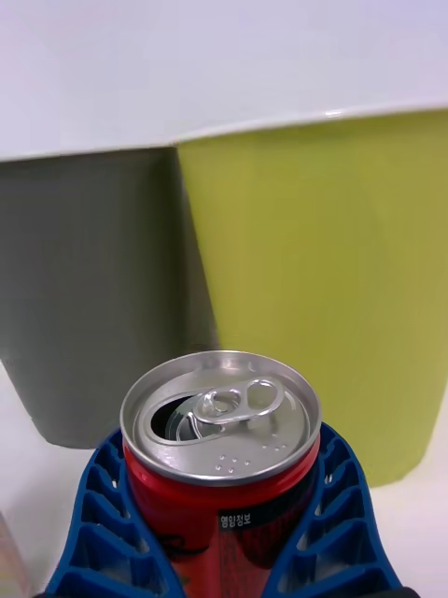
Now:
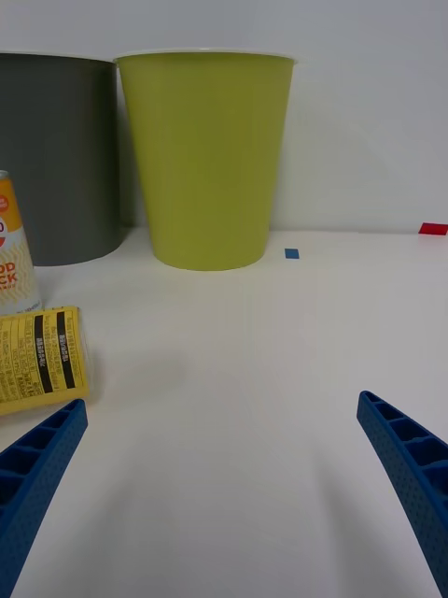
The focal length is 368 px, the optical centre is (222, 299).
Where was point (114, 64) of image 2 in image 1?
[174, 150]
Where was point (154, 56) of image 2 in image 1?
[236, 142]
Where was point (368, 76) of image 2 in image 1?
out of view
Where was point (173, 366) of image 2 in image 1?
out of view
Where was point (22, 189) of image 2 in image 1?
[35, 356]
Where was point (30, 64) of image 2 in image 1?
[27, 180]
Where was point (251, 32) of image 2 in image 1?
[400, 69]
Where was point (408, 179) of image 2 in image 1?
out of view
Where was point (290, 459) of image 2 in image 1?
out of view
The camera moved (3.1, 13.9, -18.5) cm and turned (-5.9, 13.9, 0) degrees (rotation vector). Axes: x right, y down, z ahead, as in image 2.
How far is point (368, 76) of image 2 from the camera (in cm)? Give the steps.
Same point in image 1: out of view, so can't triangulate
Depth by eye ≈ 49.2 cm
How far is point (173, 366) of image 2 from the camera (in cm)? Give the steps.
Same point in image 1: out of view, so can't triangulate
Depth by eye ≈ 29.3 cm
